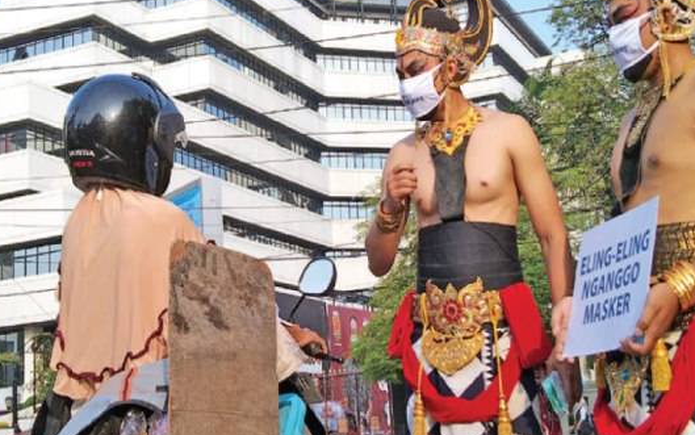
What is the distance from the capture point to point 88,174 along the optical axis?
3.53m

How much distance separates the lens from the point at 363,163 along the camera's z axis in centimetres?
7365

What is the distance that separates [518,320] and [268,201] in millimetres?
60423

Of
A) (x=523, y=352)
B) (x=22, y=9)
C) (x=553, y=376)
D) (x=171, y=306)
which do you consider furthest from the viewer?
(x=22, y=9)

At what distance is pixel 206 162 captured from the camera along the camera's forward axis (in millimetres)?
60379

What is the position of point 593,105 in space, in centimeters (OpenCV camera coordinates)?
(645, -293, 2631)

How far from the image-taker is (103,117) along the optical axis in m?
3.53

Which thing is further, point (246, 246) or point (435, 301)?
point (246, 246)

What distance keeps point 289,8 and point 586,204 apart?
45432 millimetres

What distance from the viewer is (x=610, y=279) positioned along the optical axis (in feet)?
9.30

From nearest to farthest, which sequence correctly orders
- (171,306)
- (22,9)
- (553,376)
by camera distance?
(171,306)
(553,376)
(22,9)

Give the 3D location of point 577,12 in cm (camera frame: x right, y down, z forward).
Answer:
(609, -543, 2648)

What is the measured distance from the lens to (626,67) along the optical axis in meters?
3.18

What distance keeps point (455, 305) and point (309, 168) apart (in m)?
65.6

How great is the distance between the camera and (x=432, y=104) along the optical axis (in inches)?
154

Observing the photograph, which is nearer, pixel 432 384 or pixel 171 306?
pixel 171 306

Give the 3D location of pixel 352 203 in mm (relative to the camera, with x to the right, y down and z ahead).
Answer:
(380, -1053, 72808)

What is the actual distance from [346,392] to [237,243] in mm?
25875

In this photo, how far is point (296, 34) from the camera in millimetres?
70309

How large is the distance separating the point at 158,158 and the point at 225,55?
60.1 meters

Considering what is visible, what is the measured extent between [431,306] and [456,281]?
132mm

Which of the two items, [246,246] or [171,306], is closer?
[171,306]

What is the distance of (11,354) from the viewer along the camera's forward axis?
157ft
